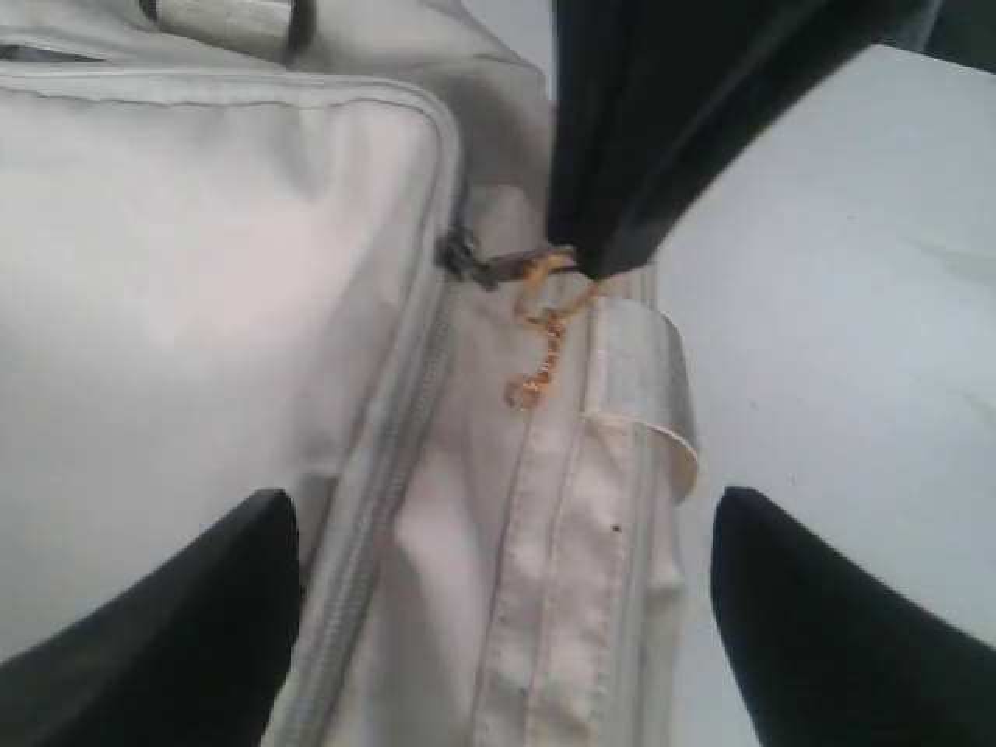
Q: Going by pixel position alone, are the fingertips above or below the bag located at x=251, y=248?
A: below
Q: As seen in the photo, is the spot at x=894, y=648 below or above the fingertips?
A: below
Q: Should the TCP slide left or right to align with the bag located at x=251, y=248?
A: left
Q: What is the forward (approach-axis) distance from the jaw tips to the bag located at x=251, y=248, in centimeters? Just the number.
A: 12.9
